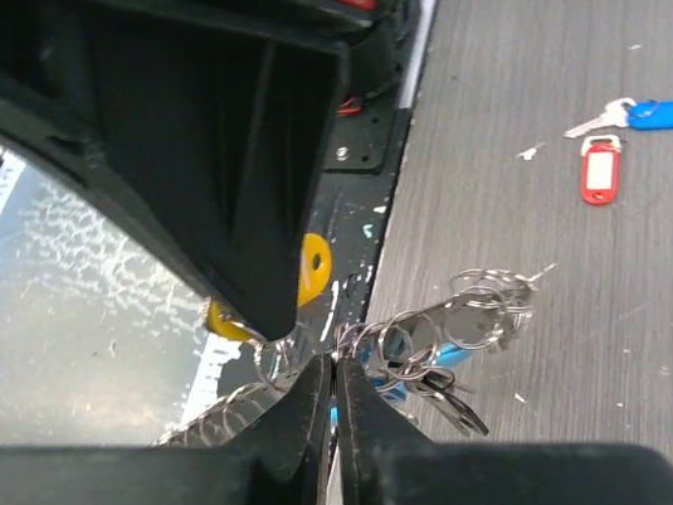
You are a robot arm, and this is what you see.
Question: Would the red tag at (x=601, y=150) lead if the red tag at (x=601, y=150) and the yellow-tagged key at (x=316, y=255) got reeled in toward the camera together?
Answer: no

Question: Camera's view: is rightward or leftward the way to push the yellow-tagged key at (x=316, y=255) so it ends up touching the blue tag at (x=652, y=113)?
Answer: rightward

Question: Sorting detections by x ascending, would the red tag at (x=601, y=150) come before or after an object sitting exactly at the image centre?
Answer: after

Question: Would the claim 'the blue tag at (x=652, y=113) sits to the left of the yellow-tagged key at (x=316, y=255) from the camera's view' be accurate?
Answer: no

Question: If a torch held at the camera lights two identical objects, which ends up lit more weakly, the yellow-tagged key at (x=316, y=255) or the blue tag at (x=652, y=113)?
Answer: the blue tag

